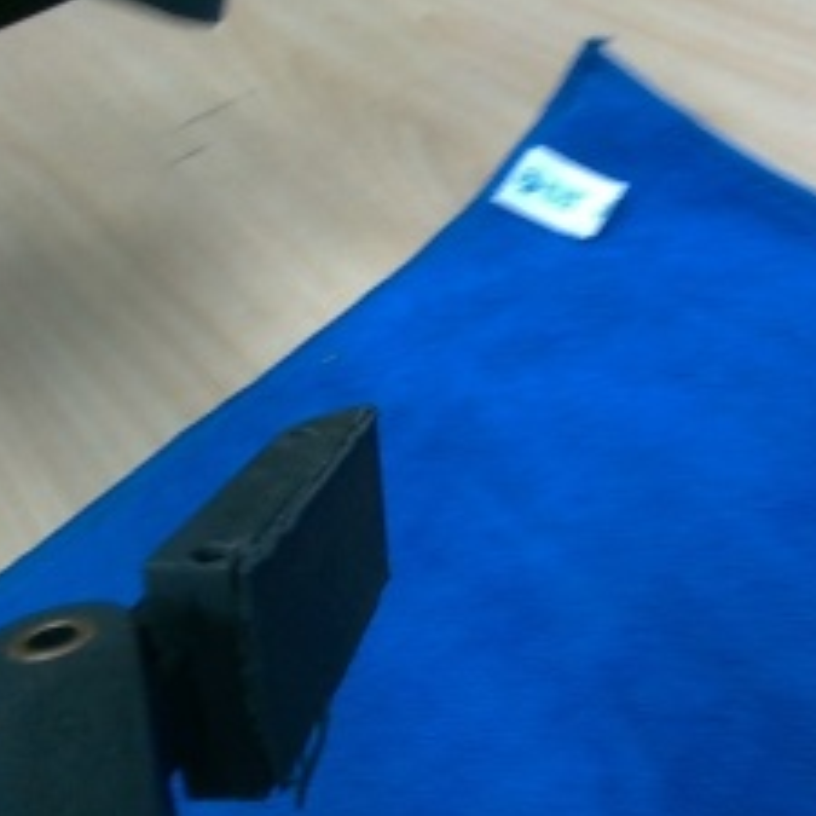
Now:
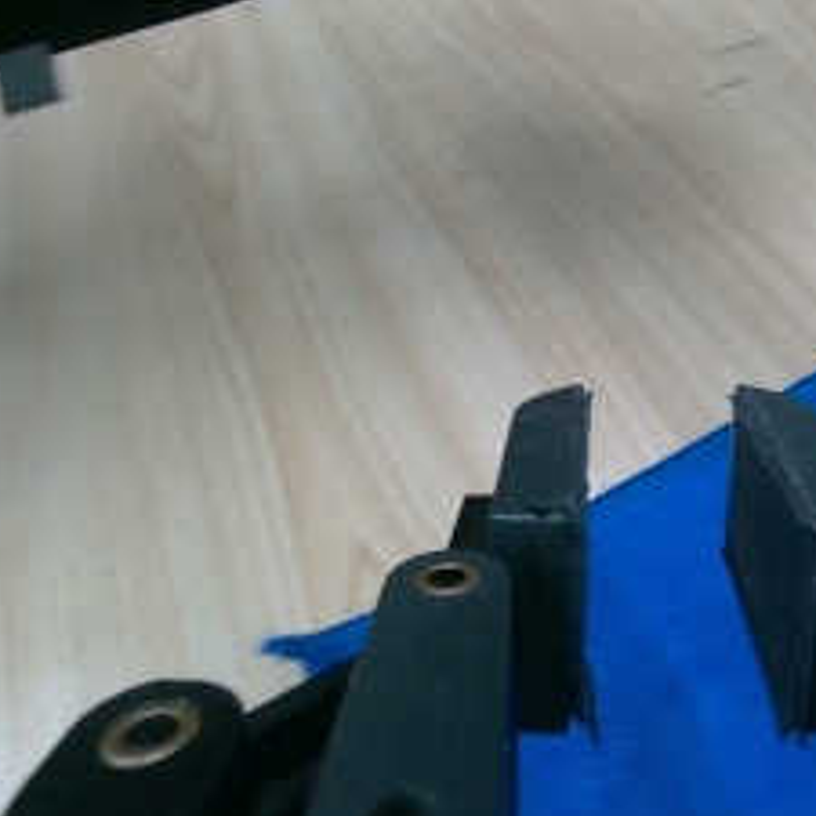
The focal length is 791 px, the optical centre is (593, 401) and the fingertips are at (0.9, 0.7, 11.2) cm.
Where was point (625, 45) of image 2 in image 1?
[95, 135]
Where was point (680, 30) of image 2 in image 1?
[150, 111]
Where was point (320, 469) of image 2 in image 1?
out of view
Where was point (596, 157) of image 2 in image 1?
[45, 255]
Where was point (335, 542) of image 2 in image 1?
out of view
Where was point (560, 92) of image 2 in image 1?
[21, 196]
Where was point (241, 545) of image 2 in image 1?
out of view
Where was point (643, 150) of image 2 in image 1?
[92, 238]
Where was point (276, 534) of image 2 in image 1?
out of view
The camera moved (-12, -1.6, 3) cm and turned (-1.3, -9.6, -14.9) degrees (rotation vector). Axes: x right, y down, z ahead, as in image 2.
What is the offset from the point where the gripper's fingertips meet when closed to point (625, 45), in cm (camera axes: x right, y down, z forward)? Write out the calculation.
Same point in image 1: (95, 135)
Lens distortion: small
Corrected for the turn = (95, 135) rotated by (1.3, 9.6, 14.9) degrees = (338, 41)
Shift in x = 338 - 625 = -287 px
Pixels from centre = 338 - 593 = -255 px
Depth = (focal length * move right - pixels from centre * move ahead) / shift = (791 * (-12) - (-255) * 3) / (-287) = (-9492 - (-765)) / (-287) = -8727 / (-287) = 30.4 cm
Right of the camera = (x - centre x) * depth / focal length = (625 - 593) * 30.4 / 791 = 1.2 cm
Down from the camera = (y - centre y) * depth / focal length = (45 - 401) * 30.4 / 791 = -13.7 cm
From the fingertips = (right, down, depth) - fingertips = (1.2, -13.7, 30.4) - (0.9, 0.7, 11.2) = (0.3, -14.4, 19.2) cm
Would closing now pinch that exact spot? no
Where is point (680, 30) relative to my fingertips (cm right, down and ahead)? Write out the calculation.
Same point in image 1: (150, 111)
Lens distortion: small
Corrected for the turn = (150, 111) rotated by (1.3, 9.6, 14.9) degrees = (390, 29)
Shift in x = 390 - 680 = -290 px
Pixels from centre = 390 - 593 = -203 px
Depth = (focal length * move right - pixels from centre * move ahead) / shift = (791 * (-12) - (-203) * 3) / (-290) = (-9492 - (-609)) / (-290) = -8883 / (-290) = 30.6 cm
Right of the camera: about 3.4 cm
Down from the camera: about -14.5 cm
From the fingertips = (right, down, depth) - fingertips = (3.4, -14.5, 30.6) - (0.9, 0.7, 11.2) = (2.5, -15.2, 19.4) cm
Would closing now pinch that exact spot? no
